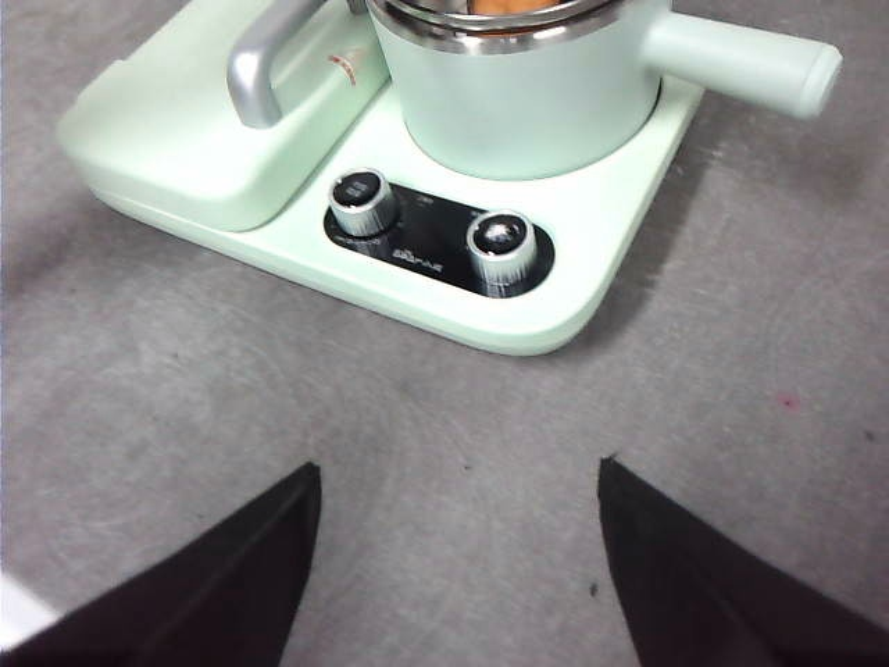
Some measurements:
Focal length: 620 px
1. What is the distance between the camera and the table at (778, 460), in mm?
297 mm.
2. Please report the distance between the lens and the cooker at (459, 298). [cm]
30.9 cm.
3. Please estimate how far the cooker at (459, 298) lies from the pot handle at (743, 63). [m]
0.165 m.
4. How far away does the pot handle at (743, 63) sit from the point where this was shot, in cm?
27.8 cm.
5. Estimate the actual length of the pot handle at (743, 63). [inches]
3.3 in.
